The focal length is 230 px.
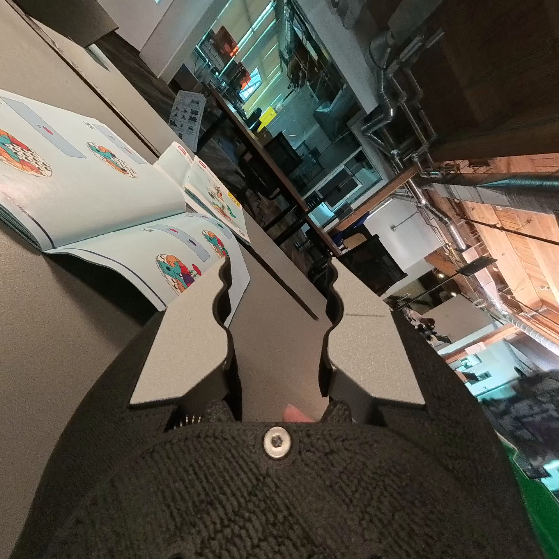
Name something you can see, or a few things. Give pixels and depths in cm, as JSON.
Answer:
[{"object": "instruction book", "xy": [90, 193], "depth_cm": 16.9}]

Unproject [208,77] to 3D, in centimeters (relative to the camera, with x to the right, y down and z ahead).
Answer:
(-148.1, -419.3, 487.8)

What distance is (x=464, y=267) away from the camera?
279.4 cm

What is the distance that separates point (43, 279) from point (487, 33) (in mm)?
4525

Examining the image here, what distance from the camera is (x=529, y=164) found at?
120.21 inches

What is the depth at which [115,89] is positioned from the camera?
354 millimetres

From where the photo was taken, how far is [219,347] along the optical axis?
0.251ft

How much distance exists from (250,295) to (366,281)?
188.6 cm

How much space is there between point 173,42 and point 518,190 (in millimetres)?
5478

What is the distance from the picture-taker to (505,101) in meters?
3.058

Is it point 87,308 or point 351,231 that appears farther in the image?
point 351,231

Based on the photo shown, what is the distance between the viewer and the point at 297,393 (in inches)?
9.17

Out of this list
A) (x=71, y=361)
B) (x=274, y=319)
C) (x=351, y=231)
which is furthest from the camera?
(x=351, y=231)

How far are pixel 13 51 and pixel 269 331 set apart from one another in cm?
35.6

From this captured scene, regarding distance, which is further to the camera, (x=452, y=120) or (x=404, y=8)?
(x=452, y=120)

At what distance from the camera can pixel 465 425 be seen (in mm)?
56

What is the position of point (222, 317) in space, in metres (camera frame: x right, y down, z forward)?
(-0.025, 0.017, 0.103)

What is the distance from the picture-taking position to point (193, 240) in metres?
0.210
